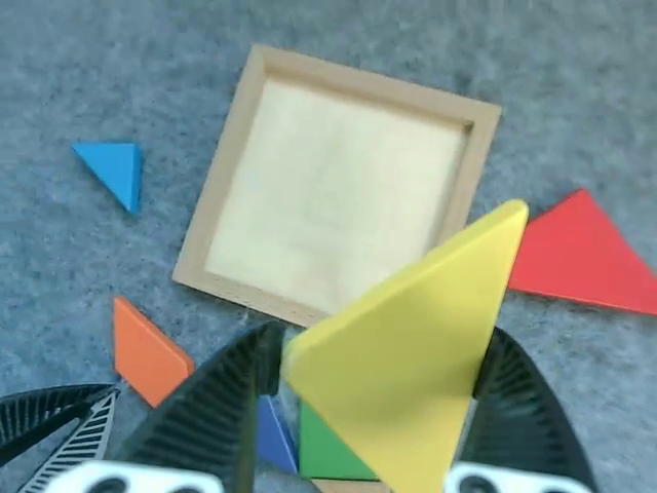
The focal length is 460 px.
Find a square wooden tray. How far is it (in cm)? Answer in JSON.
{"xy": [345, 169], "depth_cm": 22.0}
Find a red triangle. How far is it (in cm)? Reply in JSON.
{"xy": [576, 257], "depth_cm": 19.8}
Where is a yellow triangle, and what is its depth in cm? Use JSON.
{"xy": [386, 369], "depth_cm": 11.0}
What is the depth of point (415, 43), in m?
0.225
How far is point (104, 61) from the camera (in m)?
0.243
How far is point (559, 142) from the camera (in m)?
0.212
